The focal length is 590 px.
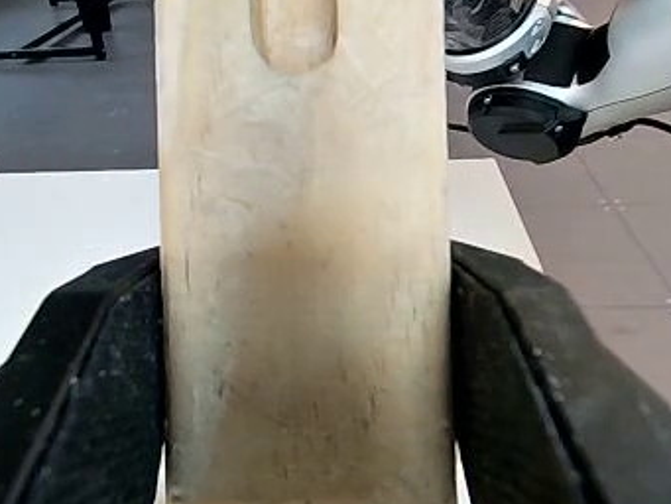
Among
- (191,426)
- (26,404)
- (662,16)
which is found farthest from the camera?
(662,16)

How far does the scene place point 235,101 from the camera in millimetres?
78

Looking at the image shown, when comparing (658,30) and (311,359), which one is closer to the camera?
(311,359)

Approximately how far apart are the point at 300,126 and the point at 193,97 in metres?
0.01

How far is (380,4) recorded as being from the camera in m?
0.08

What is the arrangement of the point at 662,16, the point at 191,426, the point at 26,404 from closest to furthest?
1. the point at 26,404
2. the point at 191,426
3. the point at 662,16

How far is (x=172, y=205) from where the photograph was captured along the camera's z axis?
3.09 inches

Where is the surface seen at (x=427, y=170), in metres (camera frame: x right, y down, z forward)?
(0.012, -0.011, 0.079)

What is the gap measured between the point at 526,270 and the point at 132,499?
55 millimetres

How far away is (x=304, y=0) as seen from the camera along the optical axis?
79mm

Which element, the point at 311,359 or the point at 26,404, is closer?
the point at 26,404

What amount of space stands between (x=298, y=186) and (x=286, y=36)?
2.1cm

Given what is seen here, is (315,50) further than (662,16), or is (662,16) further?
(662,16)

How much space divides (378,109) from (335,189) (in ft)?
0.04

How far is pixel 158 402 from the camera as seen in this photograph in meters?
0.08

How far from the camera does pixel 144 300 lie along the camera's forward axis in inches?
2.97

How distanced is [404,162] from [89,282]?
1.71 inches

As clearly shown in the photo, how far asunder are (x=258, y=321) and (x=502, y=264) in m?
0.03

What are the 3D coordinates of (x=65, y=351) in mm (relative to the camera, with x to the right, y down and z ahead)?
(-29, 11, 62)

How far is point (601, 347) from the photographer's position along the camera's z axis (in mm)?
65

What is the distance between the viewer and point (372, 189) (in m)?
0.08

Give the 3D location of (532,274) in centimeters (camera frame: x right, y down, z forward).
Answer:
(2.4, 0.3, 7.7)

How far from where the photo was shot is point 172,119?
3.06 inches
